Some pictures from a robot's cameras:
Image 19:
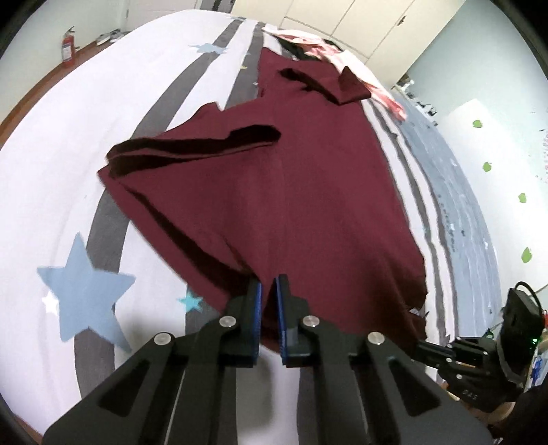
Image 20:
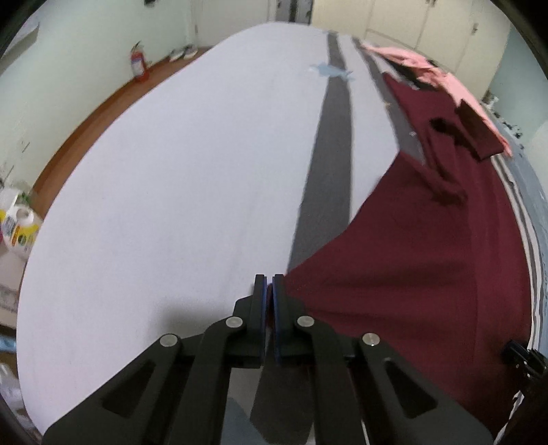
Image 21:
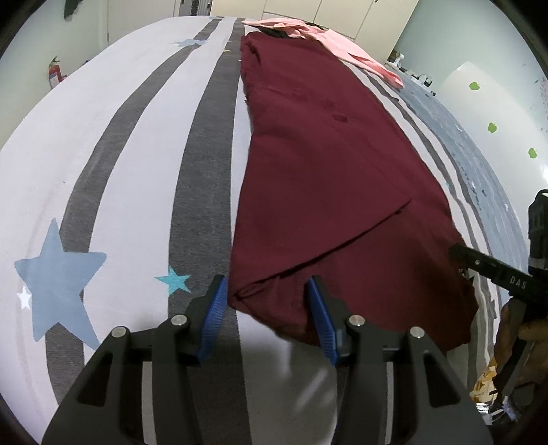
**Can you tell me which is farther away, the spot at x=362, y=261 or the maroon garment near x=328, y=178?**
maroon garment near x=328, y=178

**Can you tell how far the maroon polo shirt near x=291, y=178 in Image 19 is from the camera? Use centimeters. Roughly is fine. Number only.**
19

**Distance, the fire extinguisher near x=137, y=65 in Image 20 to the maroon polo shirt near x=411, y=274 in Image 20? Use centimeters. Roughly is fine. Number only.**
190

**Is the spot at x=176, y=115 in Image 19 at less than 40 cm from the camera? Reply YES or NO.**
YES.

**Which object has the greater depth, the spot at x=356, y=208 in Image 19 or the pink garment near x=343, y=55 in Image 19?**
pink garment near x=343, y=55 in Image 19

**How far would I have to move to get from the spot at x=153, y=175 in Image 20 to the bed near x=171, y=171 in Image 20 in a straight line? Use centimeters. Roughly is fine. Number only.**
2

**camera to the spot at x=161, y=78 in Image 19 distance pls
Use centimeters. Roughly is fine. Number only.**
24

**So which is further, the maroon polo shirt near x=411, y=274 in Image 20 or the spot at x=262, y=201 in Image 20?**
spot at x=262, y=201 in Image 20

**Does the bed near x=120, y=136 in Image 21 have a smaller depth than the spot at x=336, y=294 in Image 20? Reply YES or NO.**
NO.

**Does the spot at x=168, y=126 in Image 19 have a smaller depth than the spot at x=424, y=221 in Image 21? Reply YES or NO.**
NO.

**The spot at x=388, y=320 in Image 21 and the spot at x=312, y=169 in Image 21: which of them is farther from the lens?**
spot at x=312, y=169 in Image 21

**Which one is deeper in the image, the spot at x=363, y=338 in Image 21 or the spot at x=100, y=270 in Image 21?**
spot at x=100, y=270 in Image 21

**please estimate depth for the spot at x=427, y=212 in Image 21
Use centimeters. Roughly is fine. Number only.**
18

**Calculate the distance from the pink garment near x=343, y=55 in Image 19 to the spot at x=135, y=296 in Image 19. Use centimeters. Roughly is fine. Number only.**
92

